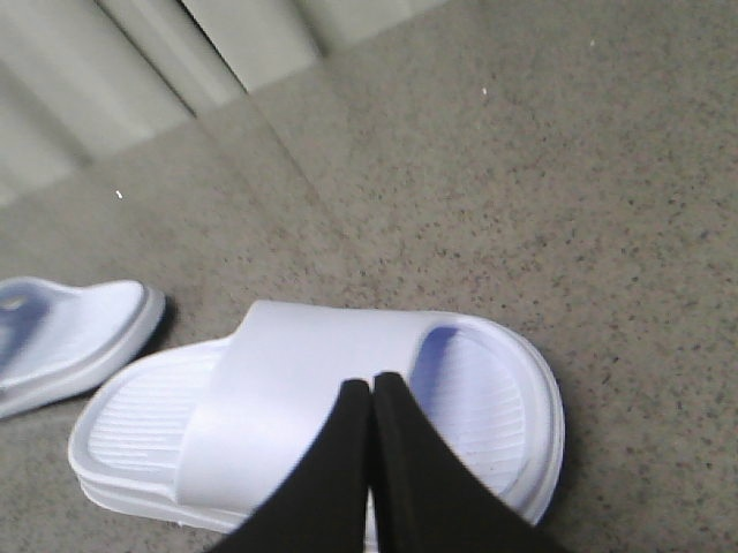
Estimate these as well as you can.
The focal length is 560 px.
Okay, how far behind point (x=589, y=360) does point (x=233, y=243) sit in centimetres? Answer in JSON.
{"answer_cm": 18.7}
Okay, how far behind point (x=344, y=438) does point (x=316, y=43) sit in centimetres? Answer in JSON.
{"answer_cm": 50.6}
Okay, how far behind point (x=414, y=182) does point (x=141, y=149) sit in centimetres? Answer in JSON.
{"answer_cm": 31.0}
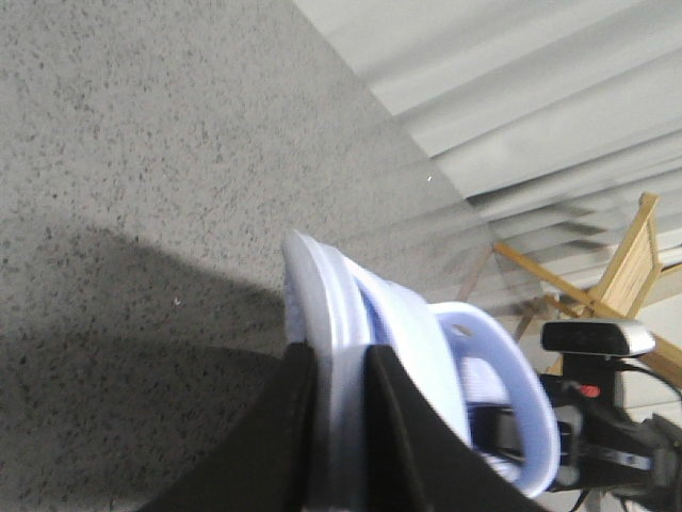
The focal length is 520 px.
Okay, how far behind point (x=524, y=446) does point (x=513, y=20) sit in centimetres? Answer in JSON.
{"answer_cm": 28.6}
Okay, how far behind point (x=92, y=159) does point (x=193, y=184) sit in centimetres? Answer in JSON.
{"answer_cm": 5.5}
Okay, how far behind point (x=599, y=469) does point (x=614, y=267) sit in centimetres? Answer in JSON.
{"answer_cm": 56.9}
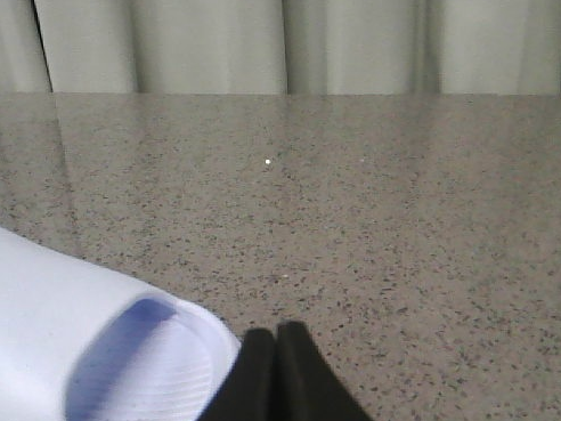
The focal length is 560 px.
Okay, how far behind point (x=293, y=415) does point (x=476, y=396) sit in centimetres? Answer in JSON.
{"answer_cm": 13.4}
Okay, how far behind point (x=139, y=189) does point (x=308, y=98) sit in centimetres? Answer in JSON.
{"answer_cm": 21.5}
